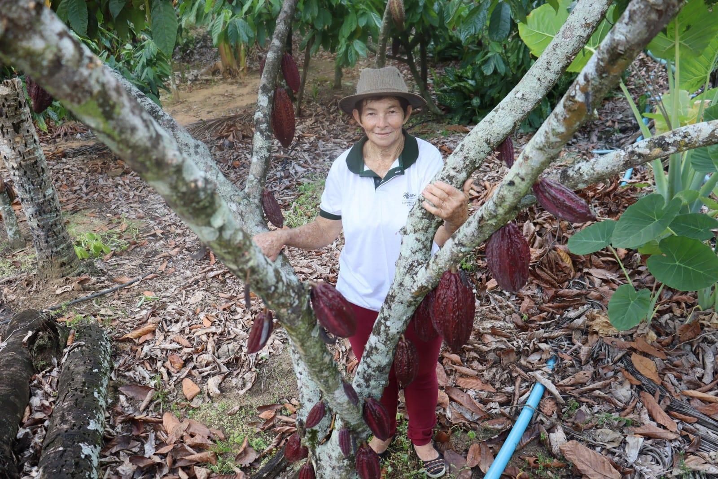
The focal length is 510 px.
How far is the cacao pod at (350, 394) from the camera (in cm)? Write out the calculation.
Edges: (343, 380), (357, 404)
Real span ≈ 8.1 cm
Span in pixels = √((357 − 343)² + (404 − 380)²) = 28 px
Distance from the camera = focal length × real span ÷ span in pixels = 510 × 8.1 ÷ 28 = 147.5 cm
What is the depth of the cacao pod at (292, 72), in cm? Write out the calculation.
Edges: (284, 52), (297, 92)
Real span ≈ 15.0 cm
Span in pixels = √((297 − 284)² + (92 − 52)²) = 42 px
Distance from the camera = focal length × real span ÷ span in pixels = 510 × 15.0 ÷ 42 = 182.1 cm
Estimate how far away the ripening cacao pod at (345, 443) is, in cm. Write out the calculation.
Edges: (344, 427), (344, 456)
Real span ≈ 8.8 cm
Span in pixels = 456 − 427 = 29 px
Distance from the camera = focal length × real span ÷ span in pixels = 510 × 8.8 ÷ 29 = 154.8 cm
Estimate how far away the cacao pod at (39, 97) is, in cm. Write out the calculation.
Edges: (25, 77), (51, 103)
Real span ≈ 11.8 cm
Span in pixels = √((51 − 25)² + (103 − 77)²) = 37 px
Distance from the camera = focal length × real span ÷ span in pixels = 510 × 11.8 ÷ 37 = 162.6 cm
